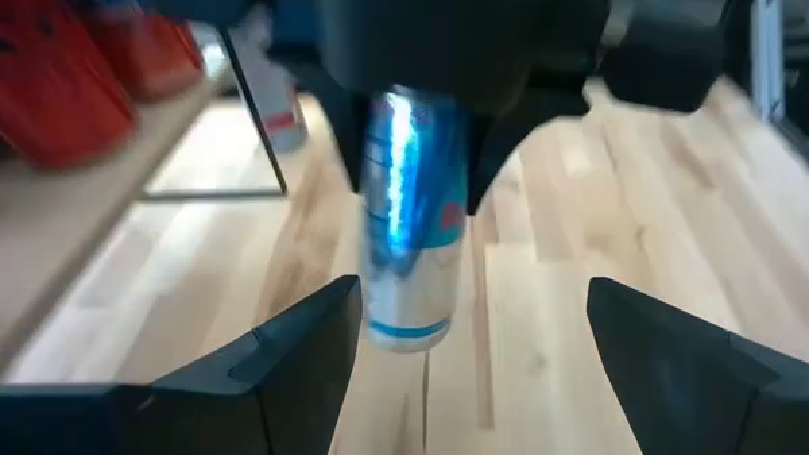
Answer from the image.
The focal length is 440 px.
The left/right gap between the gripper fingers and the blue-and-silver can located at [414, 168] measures 1.9 cm left.
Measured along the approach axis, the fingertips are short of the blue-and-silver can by 7.6 cm.
